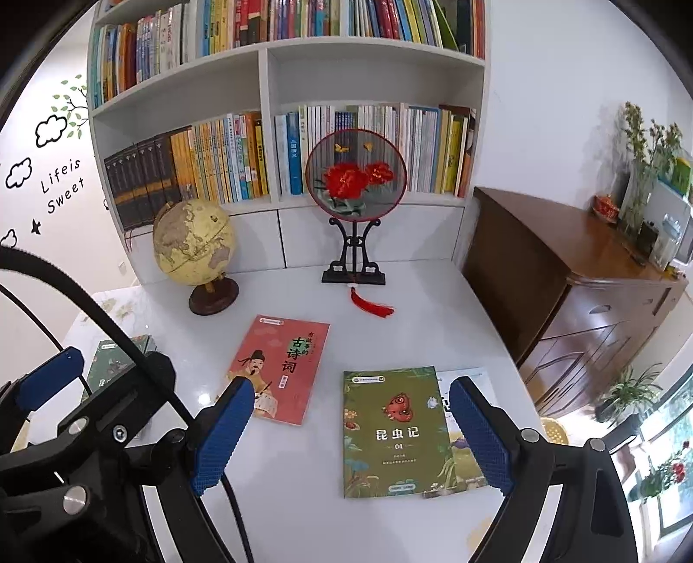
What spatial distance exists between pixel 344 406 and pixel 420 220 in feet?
1.62

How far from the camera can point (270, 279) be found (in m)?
0.67

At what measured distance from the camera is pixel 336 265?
64.0 centimetres

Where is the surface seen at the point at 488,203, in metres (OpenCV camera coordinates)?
(0.333, -0.247, 0.543)

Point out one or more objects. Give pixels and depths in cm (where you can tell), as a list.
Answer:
- red book (280, 368): 46.9 cm
- white book (477, 385)
- green book (394, 433): 37.9 cm
- table (303, 498): 30.4 cm

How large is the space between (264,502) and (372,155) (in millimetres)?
619

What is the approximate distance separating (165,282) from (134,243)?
0.16 metres

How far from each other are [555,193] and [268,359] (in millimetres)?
922

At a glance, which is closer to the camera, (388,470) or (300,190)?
(388,470)

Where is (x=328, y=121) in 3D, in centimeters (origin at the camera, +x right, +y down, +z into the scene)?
(-4.8, -42.1, 49.9)

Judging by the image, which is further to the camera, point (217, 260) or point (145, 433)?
point (217, 260)

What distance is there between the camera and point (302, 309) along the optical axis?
23.22 inches

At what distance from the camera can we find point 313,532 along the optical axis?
0.27 metres

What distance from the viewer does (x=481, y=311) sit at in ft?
1.93

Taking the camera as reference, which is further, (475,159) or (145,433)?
(475,159)

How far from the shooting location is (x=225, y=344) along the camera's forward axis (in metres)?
0.51

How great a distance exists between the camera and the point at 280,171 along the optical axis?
0.57 m

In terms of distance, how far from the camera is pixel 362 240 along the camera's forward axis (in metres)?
0.59
